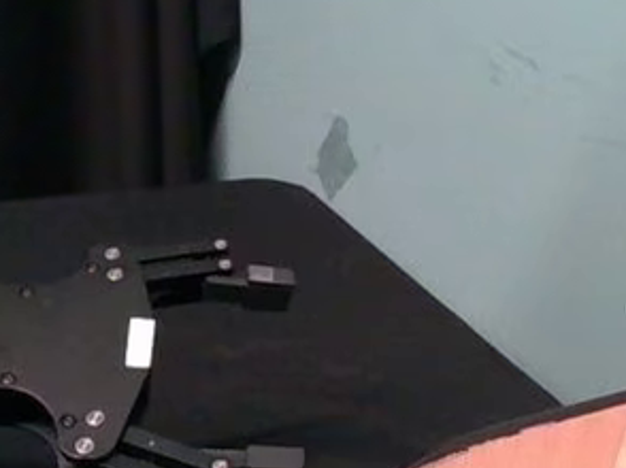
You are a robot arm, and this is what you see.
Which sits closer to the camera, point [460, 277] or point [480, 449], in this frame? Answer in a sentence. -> Of point [460, 277] and point [480, 449], the camera is closer to point [480, 449].
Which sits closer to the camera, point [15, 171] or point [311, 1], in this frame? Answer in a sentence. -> Of point [15, 171] and point [311, 1], the camera is closer to point [311, 1].
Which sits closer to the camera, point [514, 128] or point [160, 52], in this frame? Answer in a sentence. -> Of point [514, 128] and point [160, 52], the camera is closer to point [514, 128].
